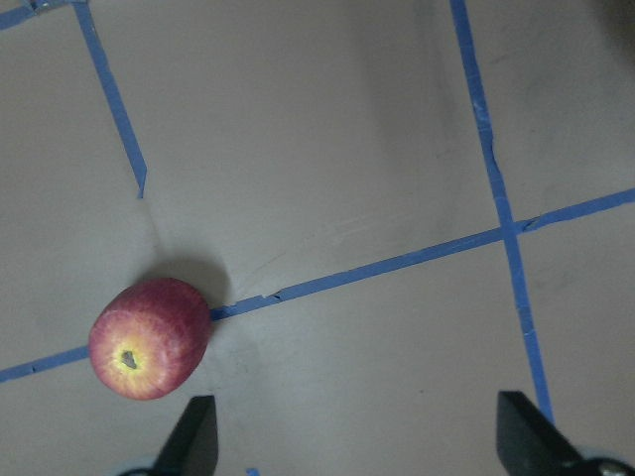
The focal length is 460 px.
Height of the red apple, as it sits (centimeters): 6.6
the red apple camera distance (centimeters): 28.6
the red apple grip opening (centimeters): 6.8
